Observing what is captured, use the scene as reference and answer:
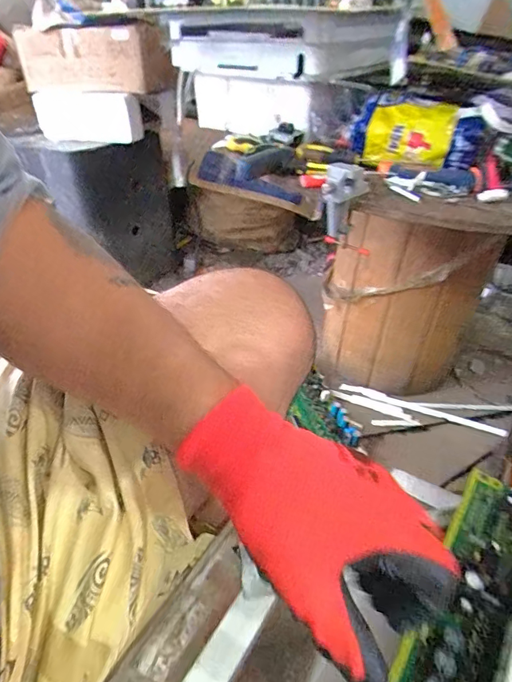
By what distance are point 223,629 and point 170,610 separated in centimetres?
4.1

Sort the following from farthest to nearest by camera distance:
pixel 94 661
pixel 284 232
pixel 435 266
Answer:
1. pixel 284 232
2. pixel 435 266
3. pixel 94 661

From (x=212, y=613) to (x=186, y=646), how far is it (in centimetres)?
2.7

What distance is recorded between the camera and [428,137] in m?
0.546

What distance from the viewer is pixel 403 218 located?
0.489 meters

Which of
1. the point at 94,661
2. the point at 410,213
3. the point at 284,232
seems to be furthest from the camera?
the point at 284,232

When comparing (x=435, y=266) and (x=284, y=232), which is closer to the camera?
(x=435, y=266)

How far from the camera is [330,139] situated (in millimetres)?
597

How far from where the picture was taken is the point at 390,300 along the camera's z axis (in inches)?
31.23

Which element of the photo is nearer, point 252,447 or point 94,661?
point 252,447

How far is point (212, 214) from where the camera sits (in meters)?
1.302

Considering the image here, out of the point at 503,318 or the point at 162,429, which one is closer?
the point at 162,429

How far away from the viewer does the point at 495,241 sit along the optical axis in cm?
73.7

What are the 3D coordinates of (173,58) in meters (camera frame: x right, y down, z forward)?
(-0.138, -0.474, 0.728)

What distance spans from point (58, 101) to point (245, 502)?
1.145 meters

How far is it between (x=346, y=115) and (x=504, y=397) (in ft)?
2.327

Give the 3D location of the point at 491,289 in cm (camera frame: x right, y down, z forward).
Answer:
(66.0, -14.5, 121.9)

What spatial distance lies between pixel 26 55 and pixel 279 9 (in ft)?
2.613

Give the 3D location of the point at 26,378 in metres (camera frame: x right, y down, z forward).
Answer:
(-0.157, 0.026, 0.297)

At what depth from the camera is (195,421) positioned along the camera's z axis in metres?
0.234

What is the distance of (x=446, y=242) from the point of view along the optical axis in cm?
71.5

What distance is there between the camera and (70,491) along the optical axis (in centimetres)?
28.6

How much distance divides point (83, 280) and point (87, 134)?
3.169ft
